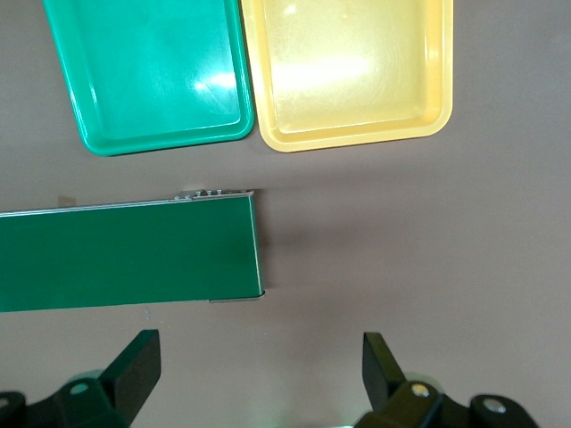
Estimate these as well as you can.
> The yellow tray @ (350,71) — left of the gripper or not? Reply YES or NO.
NO
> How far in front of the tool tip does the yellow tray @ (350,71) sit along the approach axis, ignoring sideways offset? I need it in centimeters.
35
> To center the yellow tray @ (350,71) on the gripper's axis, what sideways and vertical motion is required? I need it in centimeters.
right 10 and up 22
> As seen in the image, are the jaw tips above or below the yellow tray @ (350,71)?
below
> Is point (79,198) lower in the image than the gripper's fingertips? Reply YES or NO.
NO
